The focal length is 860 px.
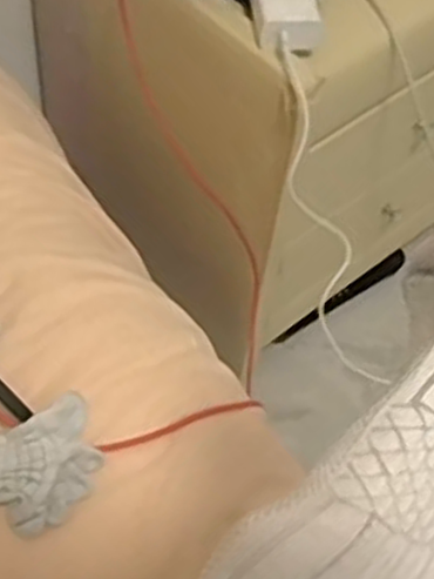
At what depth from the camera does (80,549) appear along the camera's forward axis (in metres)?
0.522

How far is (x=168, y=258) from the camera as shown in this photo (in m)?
1.107

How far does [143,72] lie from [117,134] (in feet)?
0.641

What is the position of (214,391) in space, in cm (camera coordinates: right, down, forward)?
(-0.2, 7.7, 63.8)

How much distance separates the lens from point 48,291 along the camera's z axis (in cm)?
63.3

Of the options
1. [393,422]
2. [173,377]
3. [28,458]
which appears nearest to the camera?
[393,422]

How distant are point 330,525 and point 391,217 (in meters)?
0.948

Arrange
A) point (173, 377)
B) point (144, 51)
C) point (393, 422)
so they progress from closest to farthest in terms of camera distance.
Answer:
1. point (393, 422)
2. point (173, 377)
3. point (144, 51)

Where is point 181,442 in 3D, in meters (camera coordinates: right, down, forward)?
(-0.025, 0.105, 0.579)

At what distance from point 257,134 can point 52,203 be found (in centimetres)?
23.7

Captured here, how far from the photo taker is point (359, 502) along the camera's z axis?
22.1 centimetres

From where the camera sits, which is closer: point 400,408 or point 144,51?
point 400,408

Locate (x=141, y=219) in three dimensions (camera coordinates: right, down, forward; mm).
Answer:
(-96, -85, 1100)

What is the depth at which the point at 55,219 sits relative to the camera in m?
0.697

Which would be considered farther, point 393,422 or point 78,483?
point 78,483

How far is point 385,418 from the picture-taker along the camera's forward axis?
0.238 meters

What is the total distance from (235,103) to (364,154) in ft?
0.835

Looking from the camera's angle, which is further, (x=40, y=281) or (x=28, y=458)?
(x=40, y=281)

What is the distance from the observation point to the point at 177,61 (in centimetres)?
83.0

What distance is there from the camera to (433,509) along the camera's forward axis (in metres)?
0.237

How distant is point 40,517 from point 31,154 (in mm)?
341

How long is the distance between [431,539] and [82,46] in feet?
2.789

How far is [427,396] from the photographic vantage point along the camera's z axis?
239mm
